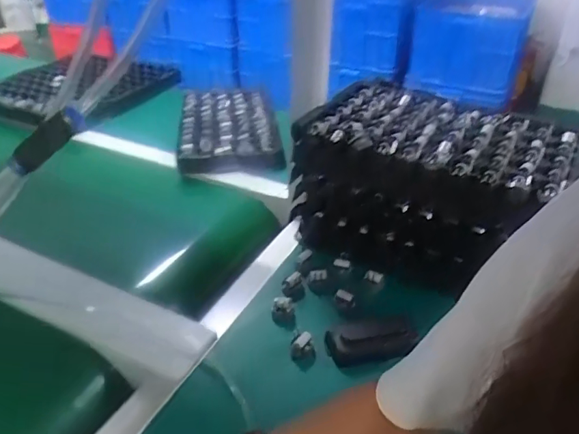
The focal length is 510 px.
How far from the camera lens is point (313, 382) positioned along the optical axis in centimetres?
56.4

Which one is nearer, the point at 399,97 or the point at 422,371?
the point at 422,371

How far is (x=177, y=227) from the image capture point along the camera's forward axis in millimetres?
904

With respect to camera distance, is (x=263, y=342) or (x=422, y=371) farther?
(x=263, y=342)

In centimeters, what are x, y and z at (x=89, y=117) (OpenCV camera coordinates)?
(-49.3, -24.7, 125.2)

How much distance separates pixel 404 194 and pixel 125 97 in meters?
0.83

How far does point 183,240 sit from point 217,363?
0.41 meters

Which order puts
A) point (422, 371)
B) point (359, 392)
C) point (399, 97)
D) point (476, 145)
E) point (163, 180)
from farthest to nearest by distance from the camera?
point (163, 180)
point (399, 97)
point (476, 145)
point (359, 392)
point (422, 371)

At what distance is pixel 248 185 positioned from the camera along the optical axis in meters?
0.97

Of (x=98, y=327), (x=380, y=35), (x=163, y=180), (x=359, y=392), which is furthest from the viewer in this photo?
(x=380, y=35)

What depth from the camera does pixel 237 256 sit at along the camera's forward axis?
863mm

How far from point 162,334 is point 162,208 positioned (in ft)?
1.04

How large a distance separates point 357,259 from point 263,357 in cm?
19.7

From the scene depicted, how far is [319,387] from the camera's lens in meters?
0.56

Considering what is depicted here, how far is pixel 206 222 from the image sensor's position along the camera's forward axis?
918 millimetres

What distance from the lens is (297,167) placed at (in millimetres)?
712

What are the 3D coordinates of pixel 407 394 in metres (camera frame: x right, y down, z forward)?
(0.093, 0.139, 0.400)

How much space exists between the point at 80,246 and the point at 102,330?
12.27 inches

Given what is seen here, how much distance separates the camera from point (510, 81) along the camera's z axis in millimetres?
2428

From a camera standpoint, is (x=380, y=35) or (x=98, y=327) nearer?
(x=98, y=327)

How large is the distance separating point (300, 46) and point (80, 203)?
1.357ft

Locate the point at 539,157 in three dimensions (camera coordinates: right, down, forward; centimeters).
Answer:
(30.0, -7.2, 61.2)

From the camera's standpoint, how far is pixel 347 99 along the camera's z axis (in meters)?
0.75
